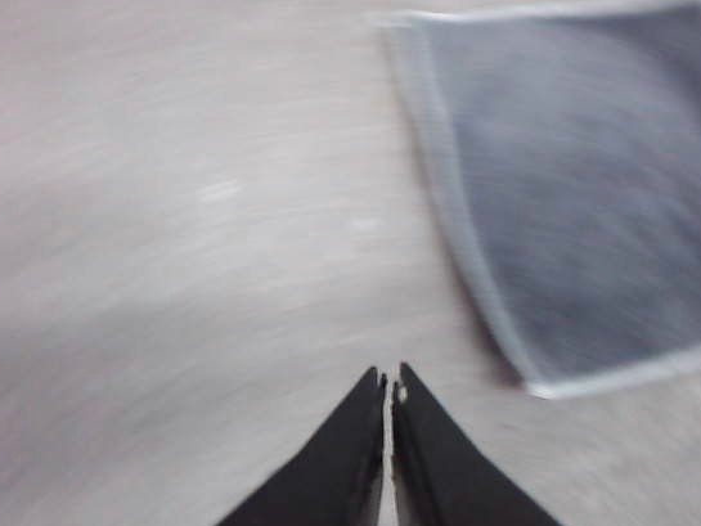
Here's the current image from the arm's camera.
i need the depth for the point at (12,111)
Answer in inches. 11.6
Let me know the depth of the point at (344,351). Answer in inches. 11.3
Which is nearer to us in this shot, the point at (103,477) or the cloth located at (601,181)? If something is missing from the image, reply 'null'. point at (103,477)
